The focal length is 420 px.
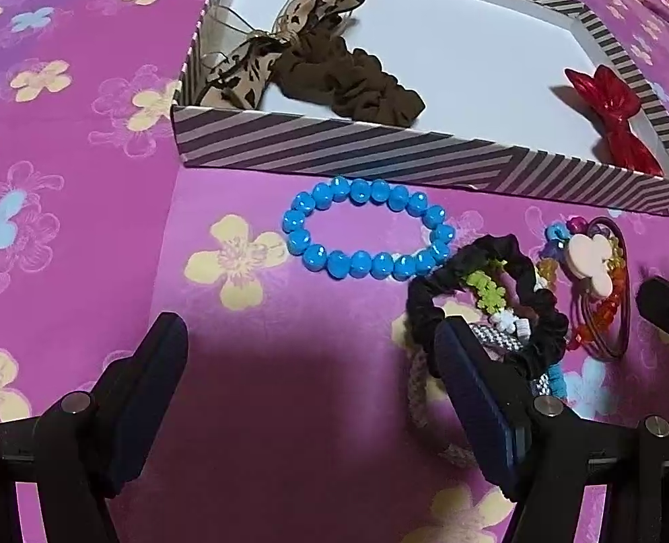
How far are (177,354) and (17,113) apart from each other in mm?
188

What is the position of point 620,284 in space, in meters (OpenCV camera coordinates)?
(0.156, 0.012, 0.188)

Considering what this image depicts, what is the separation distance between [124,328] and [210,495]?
0.069 metres

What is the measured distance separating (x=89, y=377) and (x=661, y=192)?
1.033 ft

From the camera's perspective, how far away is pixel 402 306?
167 mm

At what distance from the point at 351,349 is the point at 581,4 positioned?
0.393 metres

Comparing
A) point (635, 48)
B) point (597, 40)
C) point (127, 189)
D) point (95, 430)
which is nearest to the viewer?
point (95, 430)

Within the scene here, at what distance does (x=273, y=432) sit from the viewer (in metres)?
0.138

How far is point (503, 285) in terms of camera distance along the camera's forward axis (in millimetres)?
176

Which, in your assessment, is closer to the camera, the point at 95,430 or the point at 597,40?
the point at 95,430

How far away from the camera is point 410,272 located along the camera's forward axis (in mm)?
169

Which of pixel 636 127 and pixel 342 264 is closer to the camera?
pixel 342 264

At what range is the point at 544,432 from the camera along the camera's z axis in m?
0.070

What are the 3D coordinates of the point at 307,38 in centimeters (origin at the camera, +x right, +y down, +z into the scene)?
(-1.4, -12.7, 20.1)

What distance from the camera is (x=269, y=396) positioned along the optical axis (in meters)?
0.143

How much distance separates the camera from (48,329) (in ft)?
0.440

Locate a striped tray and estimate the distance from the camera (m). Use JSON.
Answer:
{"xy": [422, 168], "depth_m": 0.179}

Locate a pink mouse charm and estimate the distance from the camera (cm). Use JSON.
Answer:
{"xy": [593, 279], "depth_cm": 17.7}

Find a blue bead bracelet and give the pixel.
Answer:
[369, 235]

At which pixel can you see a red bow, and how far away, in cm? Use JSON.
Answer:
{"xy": [612, 117], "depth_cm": 23.2}

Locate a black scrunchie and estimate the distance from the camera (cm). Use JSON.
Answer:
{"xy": [489, 307], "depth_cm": 16.8}

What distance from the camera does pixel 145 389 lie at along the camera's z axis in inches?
3.26
